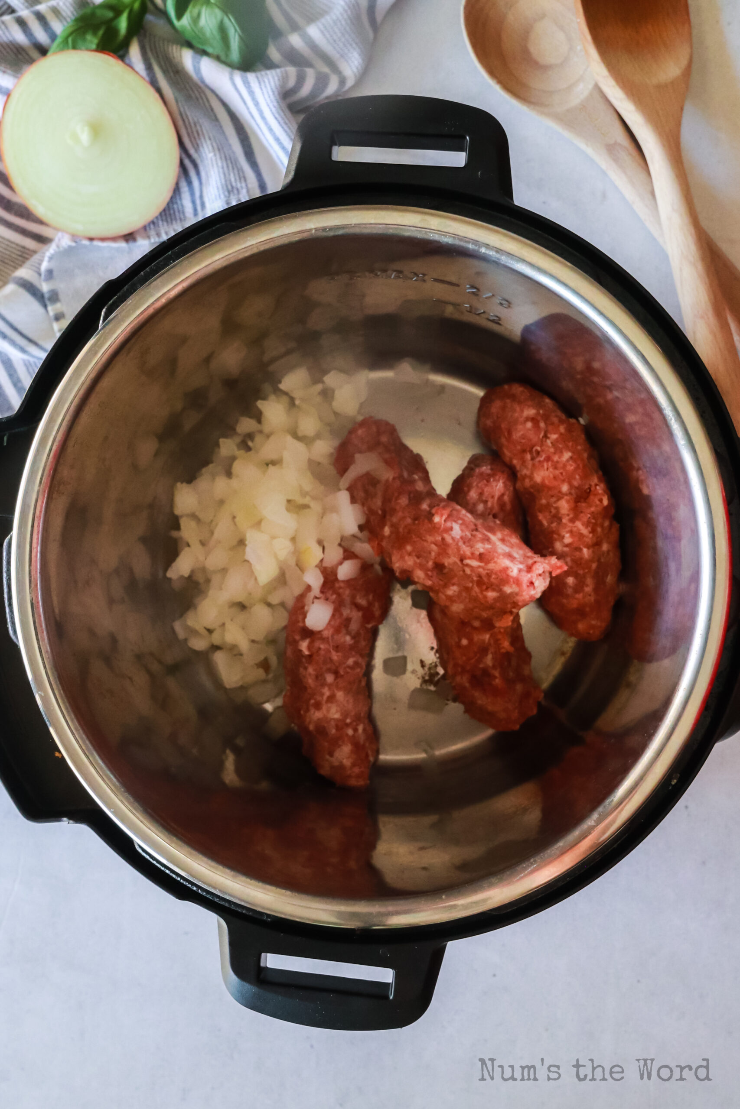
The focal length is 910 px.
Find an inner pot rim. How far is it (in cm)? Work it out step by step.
Pixel: (705, 521)
Endpoints: (333, 921), (427, 211)
Apparent size = √((427 - 333)² + (921 - 211)²) = 716 px
Physical size ≈ 21.9 cm
Distance = focal length × physical size / apparent size = 910 × 21.9 / 716 = 27.8 cm
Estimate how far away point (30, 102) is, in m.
0.343
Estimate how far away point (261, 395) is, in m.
0.369
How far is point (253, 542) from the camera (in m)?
0.356
